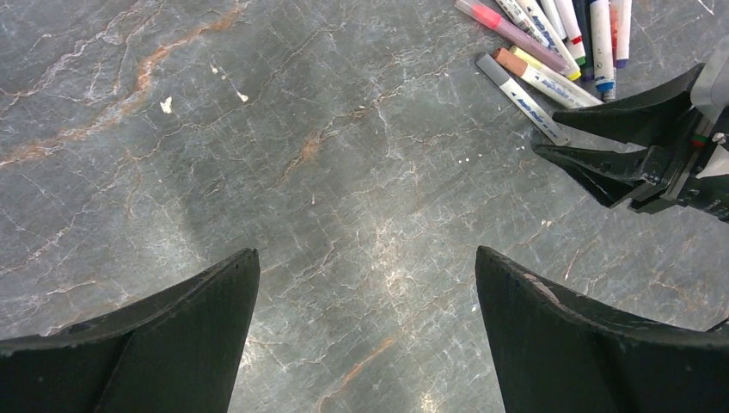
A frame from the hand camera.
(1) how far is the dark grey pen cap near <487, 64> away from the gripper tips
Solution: ~23.7cm
